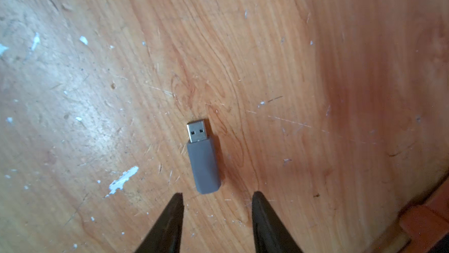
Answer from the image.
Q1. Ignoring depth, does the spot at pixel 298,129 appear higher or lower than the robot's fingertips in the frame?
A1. Higher

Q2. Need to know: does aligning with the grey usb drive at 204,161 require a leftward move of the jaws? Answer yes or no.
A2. Yes

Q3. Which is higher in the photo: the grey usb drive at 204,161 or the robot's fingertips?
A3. The grey usb drive at 204,161

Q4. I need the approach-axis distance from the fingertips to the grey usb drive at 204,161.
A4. 3.2cm

